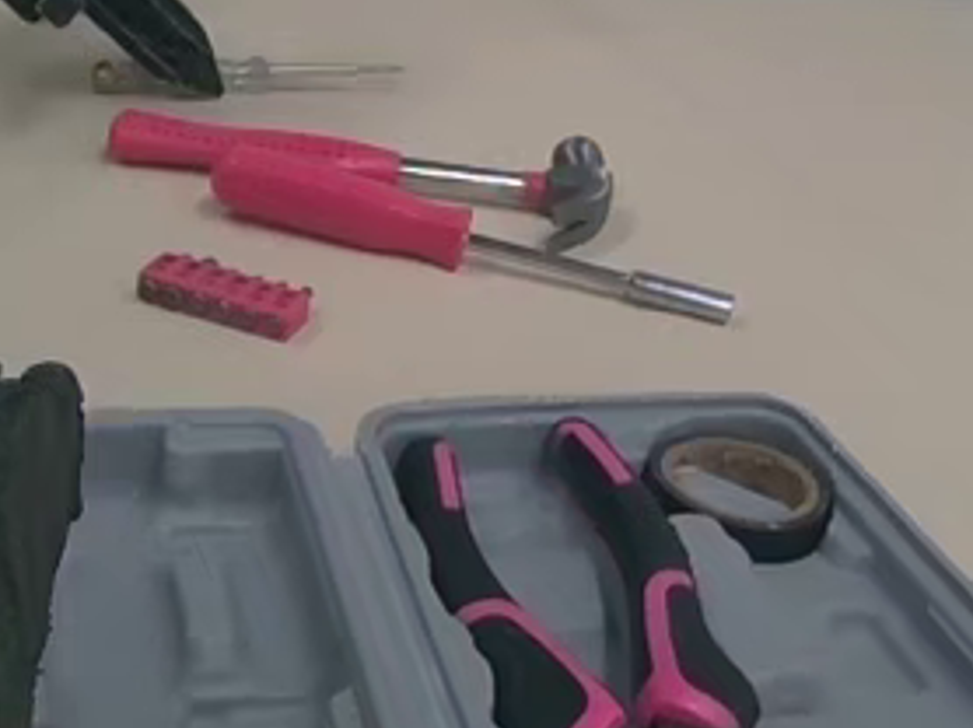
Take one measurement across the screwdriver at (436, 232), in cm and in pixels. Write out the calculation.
True size ~ 16.4 cm
Endpoints: (216, 171), (729, 314)
Size in the image = sqrt((729 - 216)**2 + (314 - 171)**2) = 533 px
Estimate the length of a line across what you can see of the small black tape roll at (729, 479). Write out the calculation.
True size ~ 4.2 cm
Endpoints: (667, 442), (823, 535)
Size in the image = sqrt((823 - 667)**2 + (535 - 442)**2) = 182 px
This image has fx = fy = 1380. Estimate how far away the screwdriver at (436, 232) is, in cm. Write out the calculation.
Distance from the camera = focal length * true size / size in the image = 1380 * 16.4 / 533 = 42.5 cm
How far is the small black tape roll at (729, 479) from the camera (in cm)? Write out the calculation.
Distance from the camera = focal length * true size / size in the image = 1380 * 4.2 / 182 = 31.8 cm
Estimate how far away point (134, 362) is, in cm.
35.9
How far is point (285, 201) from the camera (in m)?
0.426
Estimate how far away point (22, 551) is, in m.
0.087
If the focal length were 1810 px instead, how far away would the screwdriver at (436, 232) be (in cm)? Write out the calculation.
Distance from the camera = focal length * true size / size in the image = 1810 * 16.4 / 533 = 55.7 cm
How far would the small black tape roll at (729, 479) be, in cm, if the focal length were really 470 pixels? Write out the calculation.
Distance from the camera = focal length * true size / size in the image = 470 * 4.2 / 182 = 10.8 cm
